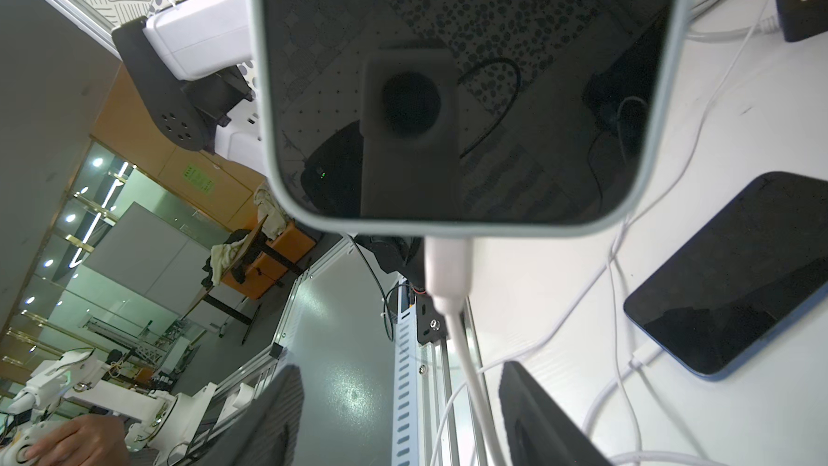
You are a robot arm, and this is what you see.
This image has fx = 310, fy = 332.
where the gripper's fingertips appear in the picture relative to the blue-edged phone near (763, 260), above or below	Below
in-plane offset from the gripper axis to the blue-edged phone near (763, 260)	Right 0.245 m; down 0.039 m
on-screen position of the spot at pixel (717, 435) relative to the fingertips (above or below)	Below
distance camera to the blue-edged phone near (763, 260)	0.211 m
